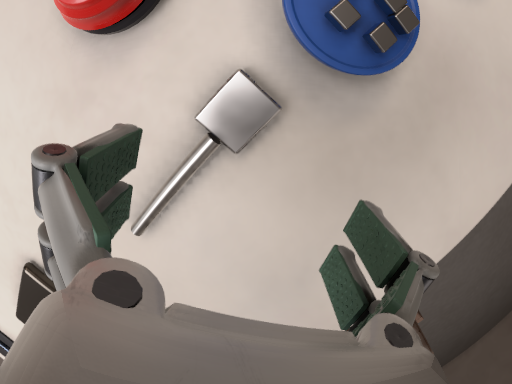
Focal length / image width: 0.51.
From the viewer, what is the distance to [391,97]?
224 millimetres

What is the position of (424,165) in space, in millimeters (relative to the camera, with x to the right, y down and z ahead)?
(196, -31, 257)

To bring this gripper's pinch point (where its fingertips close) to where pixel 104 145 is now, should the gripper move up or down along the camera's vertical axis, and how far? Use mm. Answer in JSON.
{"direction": "up", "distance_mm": 25}

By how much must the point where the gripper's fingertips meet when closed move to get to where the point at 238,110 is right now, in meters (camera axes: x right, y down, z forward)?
(-0.008, -0.078, 0.085)

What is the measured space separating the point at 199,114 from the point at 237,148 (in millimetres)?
46

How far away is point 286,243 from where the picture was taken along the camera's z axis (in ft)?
0.96

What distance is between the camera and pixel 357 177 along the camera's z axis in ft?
0.85

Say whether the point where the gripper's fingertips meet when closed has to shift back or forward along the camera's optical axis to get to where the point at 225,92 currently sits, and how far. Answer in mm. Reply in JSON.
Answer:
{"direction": "forward", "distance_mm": 77}

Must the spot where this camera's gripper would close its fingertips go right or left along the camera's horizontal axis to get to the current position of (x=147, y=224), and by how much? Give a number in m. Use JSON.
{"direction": "left", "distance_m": 0.107}

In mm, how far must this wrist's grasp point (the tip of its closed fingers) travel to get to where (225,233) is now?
161

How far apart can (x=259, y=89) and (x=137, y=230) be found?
0.19 metres

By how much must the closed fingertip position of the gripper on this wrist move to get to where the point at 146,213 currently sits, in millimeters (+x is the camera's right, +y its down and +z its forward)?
(-105, 13, 121)

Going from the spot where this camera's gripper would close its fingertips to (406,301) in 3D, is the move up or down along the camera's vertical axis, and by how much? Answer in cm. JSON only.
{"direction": "down", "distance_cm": 2.2}

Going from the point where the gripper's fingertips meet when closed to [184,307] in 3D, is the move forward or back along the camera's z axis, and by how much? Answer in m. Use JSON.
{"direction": "back", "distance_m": 0.087}

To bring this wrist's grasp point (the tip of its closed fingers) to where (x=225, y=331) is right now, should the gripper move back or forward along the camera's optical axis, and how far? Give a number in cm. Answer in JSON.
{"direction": "back", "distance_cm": 9.1}

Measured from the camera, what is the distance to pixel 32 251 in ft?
0.95

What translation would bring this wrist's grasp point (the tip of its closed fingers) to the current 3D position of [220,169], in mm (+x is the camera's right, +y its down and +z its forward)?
(-27, -31, 122)

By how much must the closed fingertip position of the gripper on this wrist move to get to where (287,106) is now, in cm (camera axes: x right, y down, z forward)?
(3.6, -8.7, 9.8)

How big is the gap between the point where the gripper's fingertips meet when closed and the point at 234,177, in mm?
129
